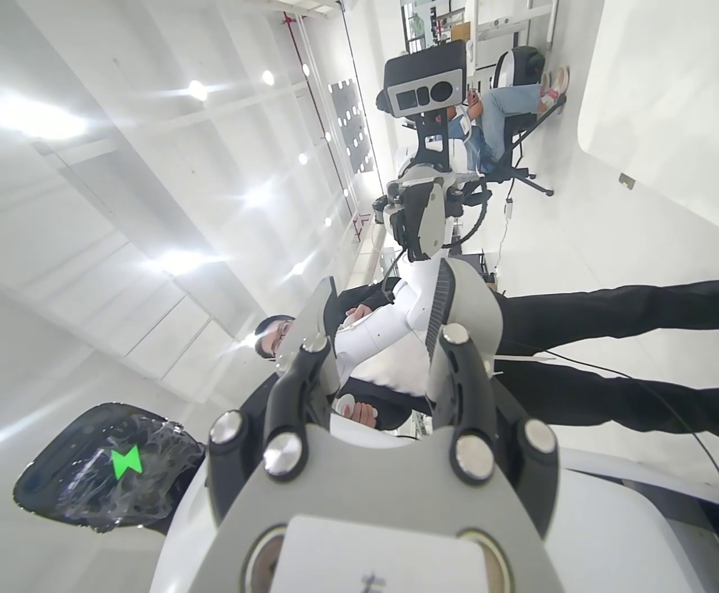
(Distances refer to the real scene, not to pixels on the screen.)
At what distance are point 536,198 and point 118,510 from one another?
297.9 cm

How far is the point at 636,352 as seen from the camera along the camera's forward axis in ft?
4.041

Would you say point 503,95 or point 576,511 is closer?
point 576,511

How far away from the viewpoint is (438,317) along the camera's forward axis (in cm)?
9.9

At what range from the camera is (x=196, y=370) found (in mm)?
2839

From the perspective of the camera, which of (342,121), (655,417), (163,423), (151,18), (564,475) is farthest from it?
(342,121)

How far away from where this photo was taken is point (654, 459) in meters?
1.082

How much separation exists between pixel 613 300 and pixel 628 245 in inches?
32.90

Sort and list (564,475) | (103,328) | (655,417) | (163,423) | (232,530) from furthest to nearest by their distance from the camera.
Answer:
(103,328) > (655,417) > (163,423) > (564,475) > (232,530)

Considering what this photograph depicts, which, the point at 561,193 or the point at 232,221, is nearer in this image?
the point at 561,193

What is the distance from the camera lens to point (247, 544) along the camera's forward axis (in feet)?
0.152

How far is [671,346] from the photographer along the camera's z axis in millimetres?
1049

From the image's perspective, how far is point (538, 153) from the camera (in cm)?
229.2

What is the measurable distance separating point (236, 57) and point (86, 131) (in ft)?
7.501

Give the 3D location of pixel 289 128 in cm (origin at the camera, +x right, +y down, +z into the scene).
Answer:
(-158.9, -257.9, 432.8)

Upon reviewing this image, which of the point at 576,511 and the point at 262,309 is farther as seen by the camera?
the point at 262,309

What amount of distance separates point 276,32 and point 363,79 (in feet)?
5.475

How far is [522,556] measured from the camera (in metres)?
0.045

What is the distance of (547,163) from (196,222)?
12.010ft

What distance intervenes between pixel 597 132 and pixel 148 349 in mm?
3477

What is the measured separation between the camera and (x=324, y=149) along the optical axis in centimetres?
527.1

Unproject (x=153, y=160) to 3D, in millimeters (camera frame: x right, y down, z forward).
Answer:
(-2320, -1186, 2548)

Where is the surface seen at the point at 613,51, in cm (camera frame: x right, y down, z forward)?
(31.1, -30.2, 33.4)
